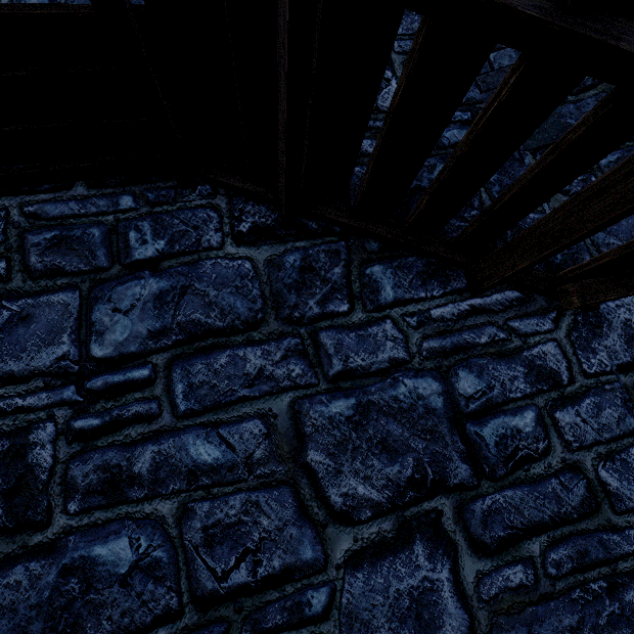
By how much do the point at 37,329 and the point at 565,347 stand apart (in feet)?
12.0

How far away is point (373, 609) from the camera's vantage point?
1898 millimetres

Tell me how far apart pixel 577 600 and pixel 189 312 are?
10.1ft

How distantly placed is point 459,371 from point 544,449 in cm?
77

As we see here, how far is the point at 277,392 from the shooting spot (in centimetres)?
214

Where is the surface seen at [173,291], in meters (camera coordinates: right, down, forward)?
(-0.97, -0.17, 2.23)

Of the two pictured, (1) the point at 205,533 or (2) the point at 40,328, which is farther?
(2) the point at 40,328

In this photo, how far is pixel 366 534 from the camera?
199cm

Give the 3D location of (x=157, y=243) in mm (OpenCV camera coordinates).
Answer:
(-1112, -511, 2303)

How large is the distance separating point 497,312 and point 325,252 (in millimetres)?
1376

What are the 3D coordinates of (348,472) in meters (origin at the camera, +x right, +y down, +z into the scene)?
(0.20, 0.99, 2.07)

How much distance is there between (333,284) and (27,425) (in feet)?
6.78

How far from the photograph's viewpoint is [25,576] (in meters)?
1.77

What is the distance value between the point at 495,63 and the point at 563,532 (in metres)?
3.87

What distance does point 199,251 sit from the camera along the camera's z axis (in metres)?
2.32

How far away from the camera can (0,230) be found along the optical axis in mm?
2208

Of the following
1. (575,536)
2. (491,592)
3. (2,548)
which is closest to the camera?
(2,548)

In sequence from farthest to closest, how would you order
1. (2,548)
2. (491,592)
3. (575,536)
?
1. (575,536)
2. (491,592)
3. (2,548)

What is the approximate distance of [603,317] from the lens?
8.37ft

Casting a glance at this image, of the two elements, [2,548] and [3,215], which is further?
[3,215]

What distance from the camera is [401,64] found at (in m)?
2.97

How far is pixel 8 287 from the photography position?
212 centimetres
